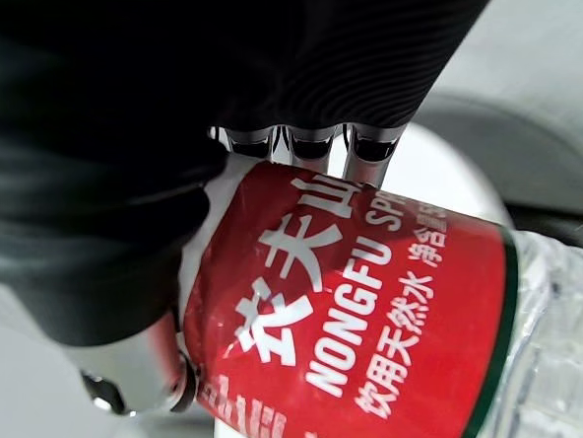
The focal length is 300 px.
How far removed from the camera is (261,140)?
0.112 metres

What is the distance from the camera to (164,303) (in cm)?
6.2

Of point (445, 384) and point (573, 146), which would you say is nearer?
point (445, 384)

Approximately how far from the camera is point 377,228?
7.9cm

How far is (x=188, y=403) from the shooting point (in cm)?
7.8

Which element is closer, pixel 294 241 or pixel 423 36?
pixel 423 36

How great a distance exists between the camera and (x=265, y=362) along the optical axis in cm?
7.0

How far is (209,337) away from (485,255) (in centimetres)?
7.2

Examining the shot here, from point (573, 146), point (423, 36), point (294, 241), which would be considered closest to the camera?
point (423, 36)

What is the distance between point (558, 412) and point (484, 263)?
0.034 metres

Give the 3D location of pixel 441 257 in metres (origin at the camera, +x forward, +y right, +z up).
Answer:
(0.075, 0.038, -0.010)

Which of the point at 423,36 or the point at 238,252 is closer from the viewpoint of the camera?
the point at 423,36

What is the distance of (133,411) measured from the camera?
71mm

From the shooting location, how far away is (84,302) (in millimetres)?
50

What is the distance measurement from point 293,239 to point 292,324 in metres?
0.021

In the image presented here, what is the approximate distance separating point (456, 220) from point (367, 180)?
0.050 meters

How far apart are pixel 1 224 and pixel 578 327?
0.112 m

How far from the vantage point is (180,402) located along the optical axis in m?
0.075

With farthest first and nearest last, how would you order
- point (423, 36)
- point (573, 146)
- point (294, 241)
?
point (573, 146) > point (294, 241) > point (423, 36)

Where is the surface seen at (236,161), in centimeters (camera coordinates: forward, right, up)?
(9.5, -1.7, 1.8)

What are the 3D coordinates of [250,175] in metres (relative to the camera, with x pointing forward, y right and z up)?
(0.090, -0.012, 0.013)

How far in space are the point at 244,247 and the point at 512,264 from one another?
0.067 meters

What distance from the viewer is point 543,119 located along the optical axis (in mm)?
289
